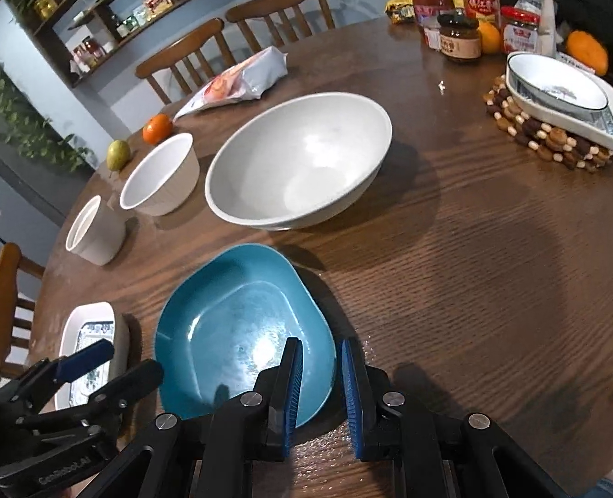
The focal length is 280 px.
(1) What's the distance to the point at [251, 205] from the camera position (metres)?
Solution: 0.219 m
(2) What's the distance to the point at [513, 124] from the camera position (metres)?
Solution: 0.197 m
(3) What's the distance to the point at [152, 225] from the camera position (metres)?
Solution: 0.313 m
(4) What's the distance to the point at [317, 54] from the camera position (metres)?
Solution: 0.438 m
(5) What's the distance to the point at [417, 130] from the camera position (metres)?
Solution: 0.240 m
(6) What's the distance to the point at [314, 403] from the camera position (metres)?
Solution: 0.139 m
